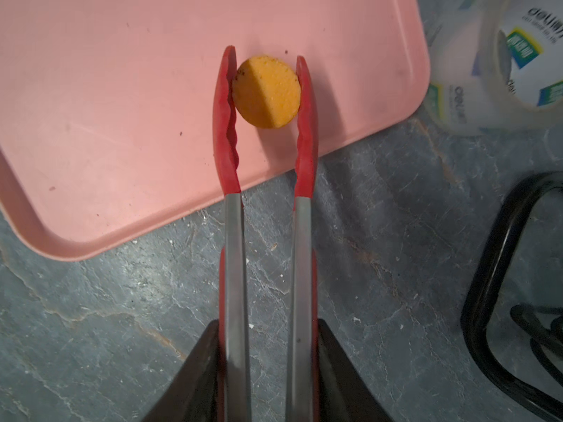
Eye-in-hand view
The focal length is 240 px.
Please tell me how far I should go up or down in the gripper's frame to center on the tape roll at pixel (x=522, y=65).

9.6 centimeters up

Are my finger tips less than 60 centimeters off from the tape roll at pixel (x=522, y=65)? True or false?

true

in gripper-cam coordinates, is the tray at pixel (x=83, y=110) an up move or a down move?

up

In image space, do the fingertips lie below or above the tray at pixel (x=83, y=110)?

below

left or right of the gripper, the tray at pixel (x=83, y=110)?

left

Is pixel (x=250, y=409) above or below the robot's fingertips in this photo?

below

